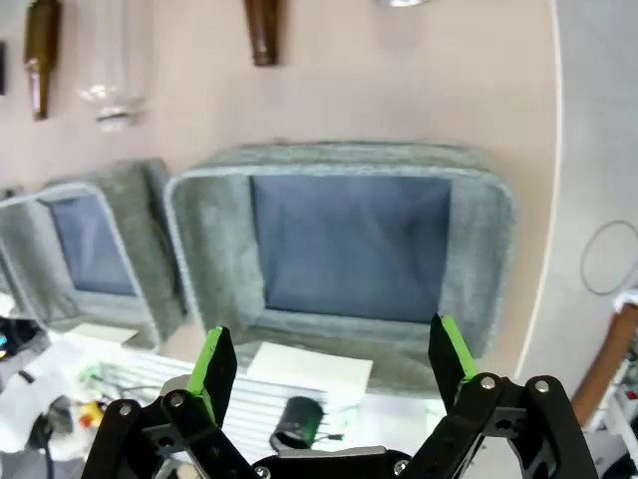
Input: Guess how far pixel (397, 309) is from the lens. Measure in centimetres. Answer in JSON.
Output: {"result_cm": 39.1}
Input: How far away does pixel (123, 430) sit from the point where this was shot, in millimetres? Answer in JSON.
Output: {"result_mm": 80}
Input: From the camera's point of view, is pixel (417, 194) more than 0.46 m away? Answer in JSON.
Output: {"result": false}
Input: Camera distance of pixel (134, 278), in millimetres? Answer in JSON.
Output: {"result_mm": 351}
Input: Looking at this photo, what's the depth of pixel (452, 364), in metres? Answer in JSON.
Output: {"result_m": 0.114}
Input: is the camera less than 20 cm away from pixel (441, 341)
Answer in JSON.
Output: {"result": true}
